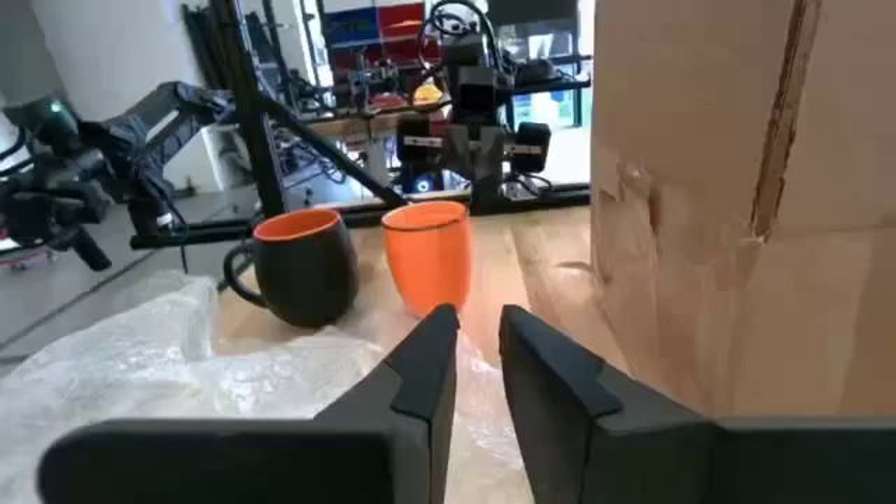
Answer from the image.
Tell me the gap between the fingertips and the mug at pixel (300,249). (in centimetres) 31.4 cm
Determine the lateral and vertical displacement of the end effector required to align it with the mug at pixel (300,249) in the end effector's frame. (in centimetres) left: 13.9 cm / down: 7.8 cm
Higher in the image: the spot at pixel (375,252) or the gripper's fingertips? the spot at pixel (375,252)
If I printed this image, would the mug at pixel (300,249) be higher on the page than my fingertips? yes
